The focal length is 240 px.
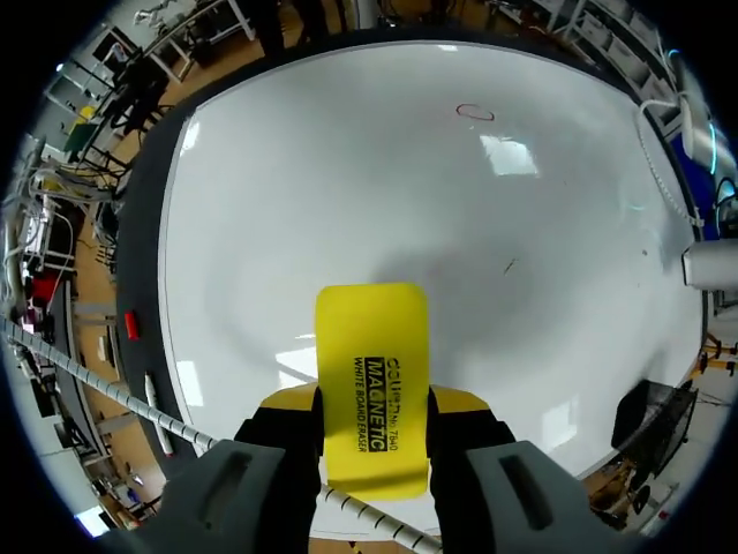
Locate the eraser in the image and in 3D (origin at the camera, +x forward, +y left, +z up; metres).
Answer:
(371, 369), at (0.092, 0.001, -0.035)

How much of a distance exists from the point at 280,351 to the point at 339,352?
0.339 feet

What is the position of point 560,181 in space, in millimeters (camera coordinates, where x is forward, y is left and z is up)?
(165, -176, 96)

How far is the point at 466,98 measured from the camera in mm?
181

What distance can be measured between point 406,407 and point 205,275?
20.6 centimetres

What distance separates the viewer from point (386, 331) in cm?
9.5

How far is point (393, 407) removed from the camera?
89 millimetres

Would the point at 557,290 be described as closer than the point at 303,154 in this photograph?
Yes

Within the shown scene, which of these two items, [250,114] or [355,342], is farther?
[250,114]

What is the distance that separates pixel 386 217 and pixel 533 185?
13.5 centimetres

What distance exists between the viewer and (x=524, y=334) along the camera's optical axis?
0.159m

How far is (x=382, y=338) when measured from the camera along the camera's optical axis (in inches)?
3.72

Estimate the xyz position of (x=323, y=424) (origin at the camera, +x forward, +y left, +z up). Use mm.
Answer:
(87, 21, -59)

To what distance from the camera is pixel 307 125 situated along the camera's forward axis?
0.193m

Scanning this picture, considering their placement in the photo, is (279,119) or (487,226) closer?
(487,226)

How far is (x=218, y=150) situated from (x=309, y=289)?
20.3cm

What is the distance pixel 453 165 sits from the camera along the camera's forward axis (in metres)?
0.176

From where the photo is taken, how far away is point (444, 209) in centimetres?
17.3
